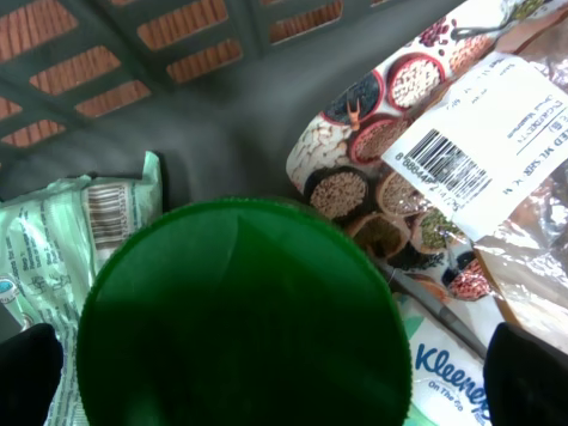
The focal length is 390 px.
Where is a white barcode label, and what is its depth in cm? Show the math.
Pixel: (464, 139)
Endpoints: (432, 202), (551, 82)
Apparent span = sqrt((551 - 432)^2 + (202 - 82)^2) = 169 px
True span ≈ 5.0 cm
Depth = focal length * true span / apparent span = 390 * 5.0 / 169 = 11.5 cm
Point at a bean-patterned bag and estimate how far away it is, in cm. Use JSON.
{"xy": [368, 139], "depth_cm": 13.1}
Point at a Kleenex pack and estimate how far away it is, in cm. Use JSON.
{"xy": [449, 377], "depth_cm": 12.1}
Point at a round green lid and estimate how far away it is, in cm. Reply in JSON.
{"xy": [239, 318], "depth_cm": 7.5}
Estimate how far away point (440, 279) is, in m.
0.123
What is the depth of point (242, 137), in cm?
15.4
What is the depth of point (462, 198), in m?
0.119
